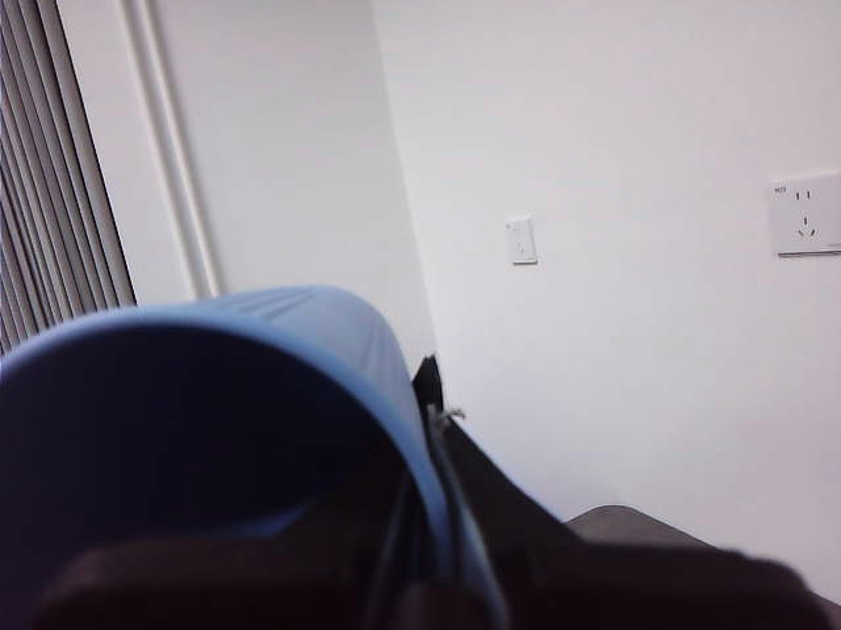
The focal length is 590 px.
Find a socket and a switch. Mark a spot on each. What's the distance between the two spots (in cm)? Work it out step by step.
Socket: pixel (804, 215), depth ≈ 68.1 cm
Switch: pixel (521, 240), depth ≈ 112.3 cm
Difference across the image ≈ 25.8 cm
Depth difference = 112.3 - 68.1 = 44.2 cm
Total distance = √(difference across the image² + depth difference²) = √(25.8² + 44.2²) = 51.2 cm
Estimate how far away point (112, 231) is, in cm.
136.0
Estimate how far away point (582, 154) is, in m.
0.953
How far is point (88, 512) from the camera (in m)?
0.135
